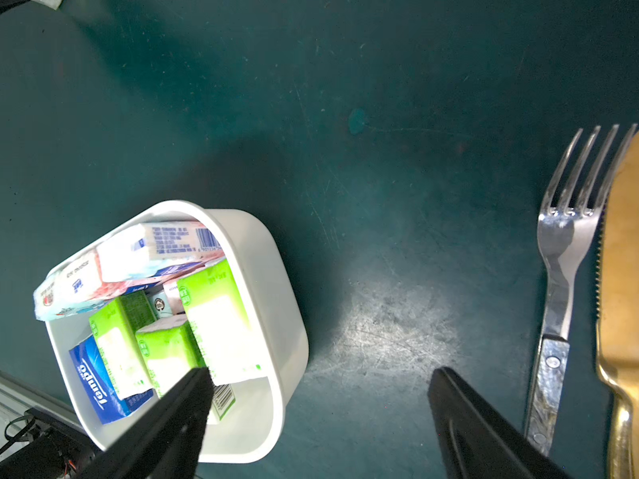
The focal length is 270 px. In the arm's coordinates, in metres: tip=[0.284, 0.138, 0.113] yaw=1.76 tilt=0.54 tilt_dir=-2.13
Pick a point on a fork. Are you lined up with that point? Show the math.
Fork: at (568, 222)
Going straight down, the gripper lands at: (377, 296)
Offset right in the picture ≈ 0.100 m
Offset up in the picture ≈ 0.053 m
Picture right, in the arm's axes = (cos(yaw), sin(yaw)) = (cos(1.76), sin(1.76)) = (-0.188, 0.982)
Picture up, in the arm's axes = (-sin(yaw), cos(yaw)) = (-0.982, -0.188)
Move = offset right × picture right + offset up × picture up = 0.100 × (-0.188, 0.982) + 0.053 × (-0.982, -0.188) = (-0.071, 0.088) m
New position = tip + move = (0.284, 0.138) + (-0.071, 0.088) = (0.213, 0.226) m
Distance to move = √((-0.071)² + 0.088²) = 0.113 m
Lined up (within 0.02 m)? 0.113 ≥ 0.02, so no
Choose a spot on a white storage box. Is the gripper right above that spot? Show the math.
White storage box: at (241, 440)
Going straight down, the gripper lands at: (377, 296)
Offset right in the picture ≈ -0.080 m
Offset up in the picture ≈ -0.090 m
Picture right, in the arm's axes = (cos(yaw), sin(yaw)) = (cos(1.76), sin(1.76)) = (-0.188, 0.982)
Picture up, in the arm's axes = (-sin(yaw), cos(yaw)) = (-0.982, -0.188)
Move = offset right × picture right + offset up × picture up = -0.080 × (-0.188, 0.982) + (-0.090) × (-0.982, -0.188) = (0.103, -0.062) m
New position = tip + move = (0.284, 0.138) + (0.103, -0.062) = (0.387, 0.076) m
Distance to move = √(0.103² + (-0.062)²) = 0.120 m
Lined up (within 0.02 m)? 0.120 ≥ 0.02, so no
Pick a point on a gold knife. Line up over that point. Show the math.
Gold knife: at (624, 265)
Going straight down, the gripper lands at: (377, 296)
Offset right in the picture ≈ 0.124 m
Offset up in the picture ≈ 0.033 m
Picture right, in the arm's axes = (cos(yaw), sin(yaw)) = (cos(1.76), sin(1.76)) = (-0.188, 0.982)
Picture up, in the arm's axes = (-sin(yaw), cos(yaw)) = (-0.982, -0.188)
Move = offset right × picture right + offset up × picture up = 0.124 × (-0.188, 0.982) + 0.033 × (-0.982, -0.188) = (-0.056, 0.116) m
New position = tip + move = (0.284, 0.138) + (-0.056, 0.116) = (0.228, 0.254) m
Distance to move = √((-0.056)² + 0.116²) = 0.129 m
Lined up already (within 0.02 m)? 0.129 ≥ 0.02, so no
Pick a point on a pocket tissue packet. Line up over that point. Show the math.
Pocket tissue packet: at (113, 408)
Going straight down, the gripper lands at: (377, 296)
Offset right in the picture ≈ -0.221 m
Offset up in the picture ≈ -0.110 m
Picture right, in the arm's axes = (cos(yaw), sin(yaw)) = (cos(1.76), sin(1.76)) = (-0.188, 0.982)
Picture up, in the arm's axes = (-sin(yaw), cos(yaw)) = (-0.982, -0.188)
Move = offset right × picture right + offset up × picture up = -0.221 × (-0.188, 0.982) + (-0.110) × (-0.982, -0.188) = (0.150, -0.196) m
New position = tip + move = (0.284, 0.138) + (0.150, -0.196) = (0.434, -0.058) m
Distance to move = √(0.150² + (-0.196)²) = 0.247 m
Lined up already (within 0.02 m)? 0.247 ≥ 0.02, so no
